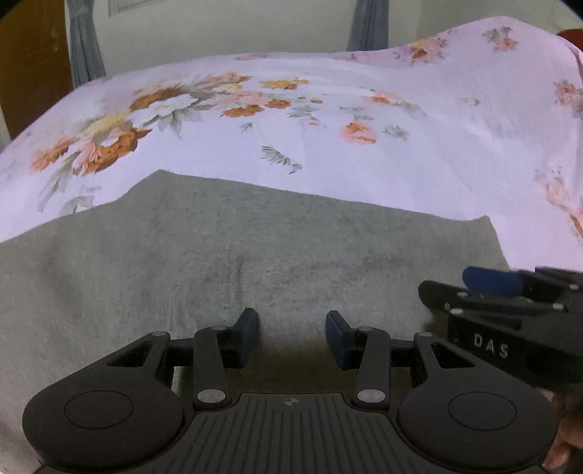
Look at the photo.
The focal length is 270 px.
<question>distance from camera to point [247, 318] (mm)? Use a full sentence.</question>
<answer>Relative to the camera, point [247, 318] sits at a depth of 127mm.</answer>
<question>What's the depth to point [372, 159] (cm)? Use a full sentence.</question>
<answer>Looking through the camera, point [372, 159] is about 29.9cm away.</answer>
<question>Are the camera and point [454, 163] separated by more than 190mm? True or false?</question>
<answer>True</answer>
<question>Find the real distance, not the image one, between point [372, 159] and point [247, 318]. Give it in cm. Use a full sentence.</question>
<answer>A string stretched from point [372, 159] to point [247, 318] would measure 25.1cm.</answer>
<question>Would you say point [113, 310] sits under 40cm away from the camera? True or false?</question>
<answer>True</answer>
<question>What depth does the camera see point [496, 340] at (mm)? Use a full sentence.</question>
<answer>The distance between the lens and point [496, 340] is 90mm.</answer>
